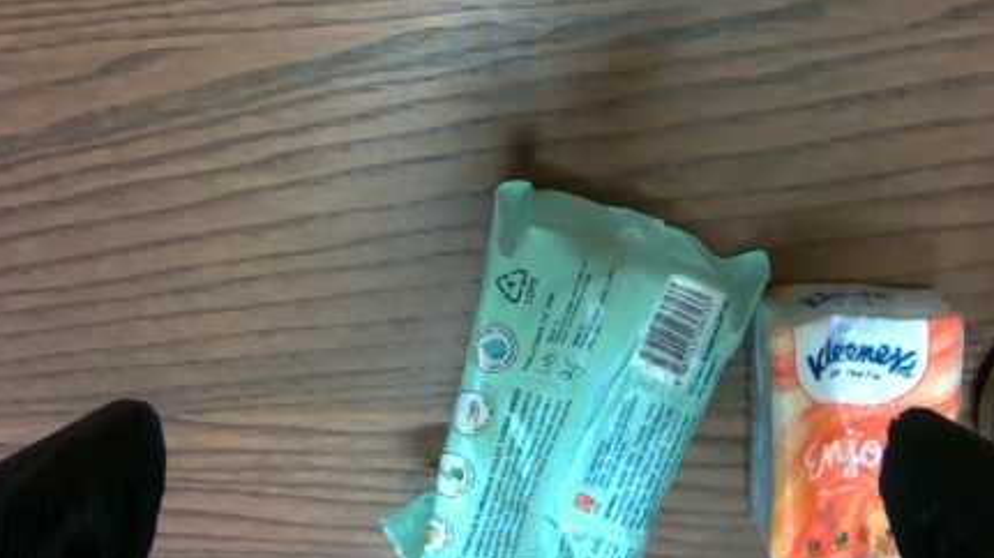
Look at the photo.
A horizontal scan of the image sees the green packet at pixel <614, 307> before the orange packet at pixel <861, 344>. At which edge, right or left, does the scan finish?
Right.
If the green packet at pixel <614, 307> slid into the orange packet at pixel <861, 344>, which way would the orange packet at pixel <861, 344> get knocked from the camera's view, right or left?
Right.
